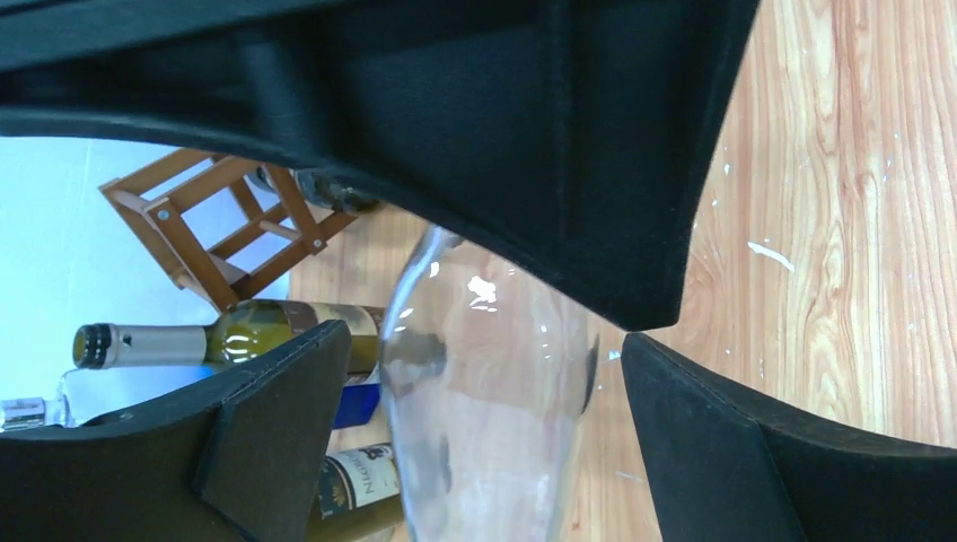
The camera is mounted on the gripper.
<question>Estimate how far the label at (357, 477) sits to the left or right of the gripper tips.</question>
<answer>From here, 0.108 metres to the left.</answer>
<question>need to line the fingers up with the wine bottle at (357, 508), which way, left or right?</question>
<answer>Left, I think.</answer>
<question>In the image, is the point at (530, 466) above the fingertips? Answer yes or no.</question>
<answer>No.</answer>
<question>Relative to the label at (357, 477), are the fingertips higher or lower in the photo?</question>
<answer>The fingertips are higher in the photo.</answer>
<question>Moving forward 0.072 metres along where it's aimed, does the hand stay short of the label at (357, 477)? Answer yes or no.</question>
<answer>No</answer>
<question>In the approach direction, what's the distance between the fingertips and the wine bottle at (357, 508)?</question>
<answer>Approximately 0.023 metres.</answer>
